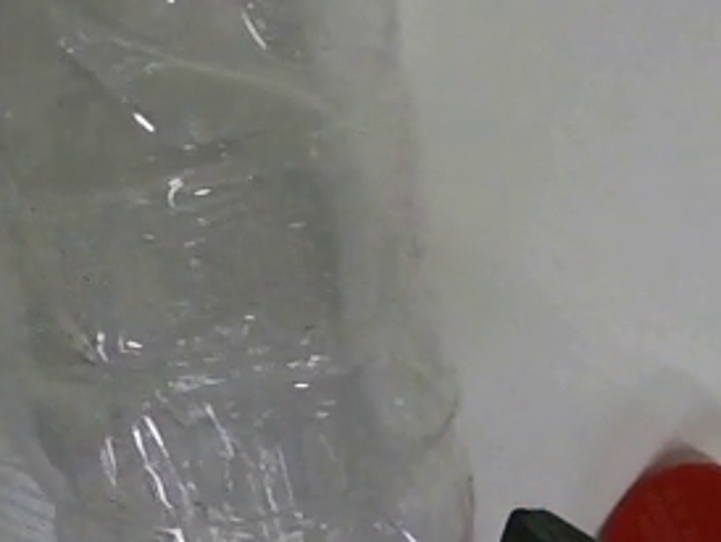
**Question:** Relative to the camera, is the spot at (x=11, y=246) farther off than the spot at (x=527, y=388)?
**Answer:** No.

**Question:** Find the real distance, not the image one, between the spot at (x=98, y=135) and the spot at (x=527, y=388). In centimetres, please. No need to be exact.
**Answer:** About 10 centimeters.

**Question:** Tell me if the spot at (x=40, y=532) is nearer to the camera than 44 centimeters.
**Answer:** Yes.

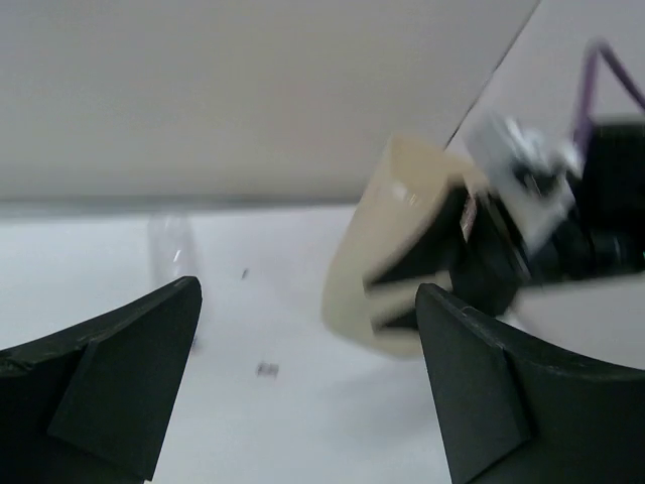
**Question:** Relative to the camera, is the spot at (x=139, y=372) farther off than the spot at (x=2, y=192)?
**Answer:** No.

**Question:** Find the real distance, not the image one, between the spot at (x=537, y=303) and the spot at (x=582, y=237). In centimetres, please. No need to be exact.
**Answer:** About 59 centimeters.

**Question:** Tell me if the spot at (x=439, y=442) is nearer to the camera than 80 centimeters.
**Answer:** Yes.

